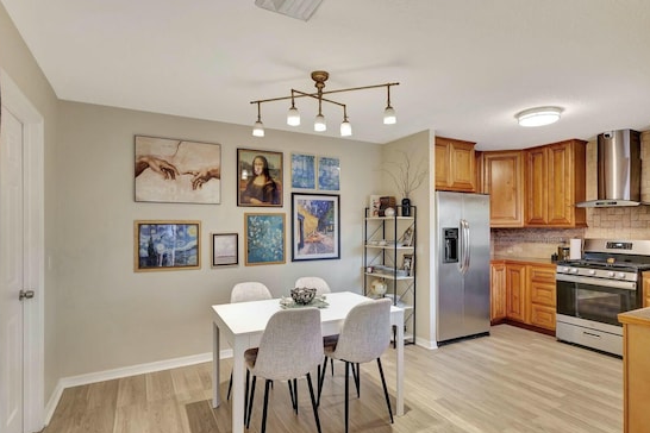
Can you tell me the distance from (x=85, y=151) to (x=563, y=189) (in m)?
5.33

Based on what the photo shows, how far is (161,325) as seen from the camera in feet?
11.8

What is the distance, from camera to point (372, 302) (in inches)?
97.7

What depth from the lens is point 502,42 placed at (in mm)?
2129

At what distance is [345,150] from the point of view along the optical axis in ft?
15.2

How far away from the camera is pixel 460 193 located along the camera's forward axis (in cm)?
439

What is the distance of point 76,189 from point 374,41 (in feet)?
9.29

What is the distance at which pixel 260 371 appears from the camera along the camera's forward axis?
7.38 feet

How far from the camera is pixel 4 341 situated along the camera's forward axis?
6.64 ft

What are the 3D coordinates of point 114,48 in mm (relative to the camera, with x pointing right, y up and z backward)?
(-1286, 1033, -2283)

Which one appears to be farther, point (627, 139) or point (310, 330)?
point (627, 139)

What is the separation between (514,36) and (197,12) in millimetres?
1737

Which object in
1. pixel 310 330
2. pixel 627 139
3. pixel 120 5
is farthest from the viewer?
pixel 627 139

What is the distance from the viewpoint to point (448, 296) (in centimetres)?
425

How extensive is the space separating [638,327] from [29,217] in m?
3.66

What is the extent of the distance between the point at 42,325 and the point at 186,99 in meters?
2.02

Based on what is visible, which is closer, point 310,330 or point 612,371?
point 310,330

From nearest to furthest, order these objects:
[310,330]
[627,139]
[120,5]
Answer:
[120,5]
[310,330]
[627,139]

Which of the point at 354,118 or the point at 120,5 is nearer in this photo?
the point at 120,5

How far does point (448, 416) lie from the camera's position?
106 inches

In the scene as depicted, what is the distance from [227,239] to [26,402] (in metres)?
1.98

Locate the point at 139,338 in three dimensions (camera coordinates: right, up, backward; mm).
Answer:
(-1739, -1149, -3508)

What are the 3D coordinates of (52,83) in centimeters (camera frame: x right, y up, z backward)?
(-208, 102, -286)
